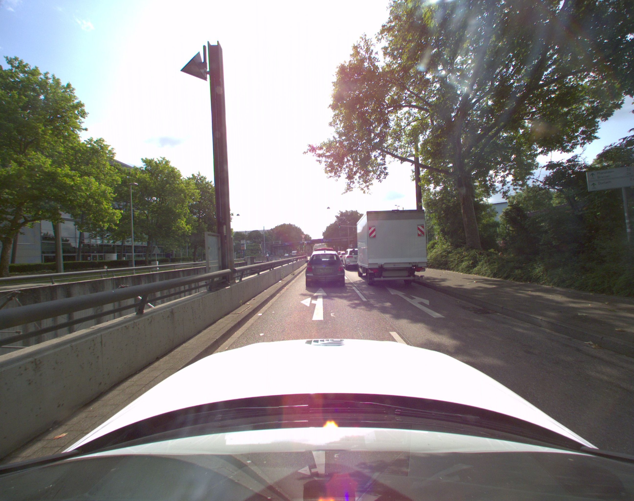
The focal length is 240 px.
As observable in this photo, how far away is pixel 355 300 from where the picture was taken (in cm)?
737

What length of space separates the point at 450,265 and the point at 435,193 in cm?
581

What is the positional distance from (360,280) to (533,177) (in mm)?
8240

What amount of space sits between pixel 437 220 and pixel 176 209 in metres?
31.3

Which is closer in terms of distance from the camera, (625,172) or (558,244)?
(625,172)

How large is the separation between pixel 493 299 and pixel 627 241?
3578 millimetres

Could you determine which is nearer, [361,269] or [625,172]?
[625,172]

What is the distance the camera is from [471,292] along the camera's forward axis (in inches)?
294

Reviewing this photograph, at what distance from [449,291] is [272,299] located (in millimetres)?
5988

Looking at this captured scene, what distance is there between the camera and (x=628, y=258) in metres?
5.98

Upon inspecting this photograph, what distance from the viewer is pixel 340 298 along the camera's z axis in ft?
25.6

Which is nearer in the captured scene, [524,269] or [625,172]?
[625,172]

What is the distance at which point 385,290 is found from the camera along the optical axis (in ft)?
29.8

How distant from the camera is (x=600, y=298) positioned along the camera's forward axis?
5.82m

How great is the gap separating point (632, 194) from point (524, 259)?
3678mm

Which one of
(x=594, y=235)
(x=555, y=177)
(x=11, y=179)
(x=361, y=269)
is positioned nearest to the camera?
(x=594, y=235)

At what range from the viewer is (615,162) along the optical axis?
6925 millimetres

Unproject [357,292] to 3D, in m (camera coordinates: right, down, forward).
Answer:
(1.35, 1.60, 8.77)

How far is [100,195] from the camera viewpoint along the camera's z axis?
62.7 feet

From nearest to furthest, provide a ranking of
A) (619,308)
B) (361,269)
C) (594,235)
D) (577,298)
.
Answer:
(619,308) → (577,298) → (594,235) → (361,269)

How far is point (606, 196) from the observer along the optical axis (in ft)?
22.1

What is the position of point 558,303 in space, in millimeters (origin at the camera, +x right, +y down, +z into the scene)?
(5504, 1252, 5514)

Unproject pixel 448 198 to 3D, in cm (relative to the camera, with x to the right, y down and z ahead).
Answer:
(928, -369, 1733)
